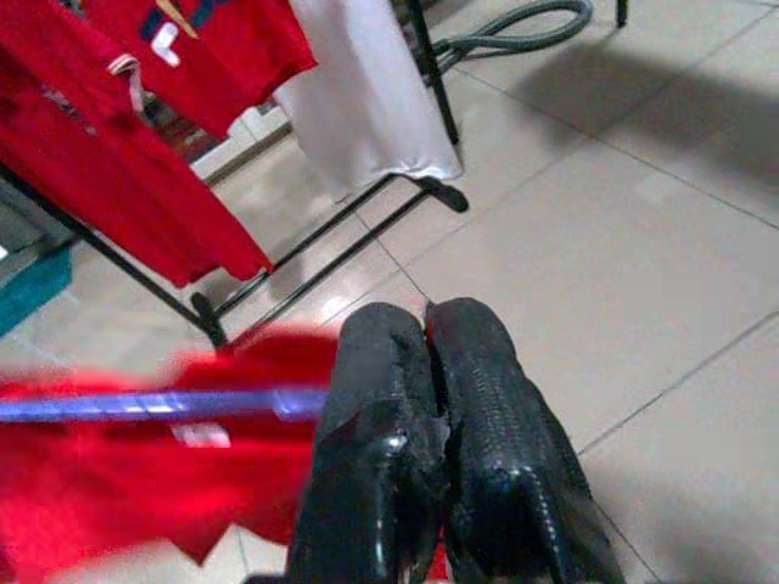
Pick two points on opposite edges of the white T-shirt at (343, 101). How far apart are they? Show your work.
Real size ~ 28.6 cm
Opposite edges: (292, 125), (416, 68)
Apparent size = sqrt((416 - 292)**2 + (125 - 68)**2) = 136 px
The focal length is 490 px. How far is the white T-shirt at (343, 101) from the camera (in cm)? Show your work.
Depth = focal length * real size / apparent size = 490 * 28.6 / 136 = 103.0 cm
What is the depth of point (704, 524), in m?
0.613
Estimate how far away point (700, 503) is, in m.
0.626
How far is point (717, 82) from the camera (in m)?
0.963
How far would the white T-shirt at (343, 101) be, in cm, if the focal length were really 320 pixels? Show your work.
Depth = focal length * real size / apparent size = 320 * 28.6 / 136 = 67.3 cm
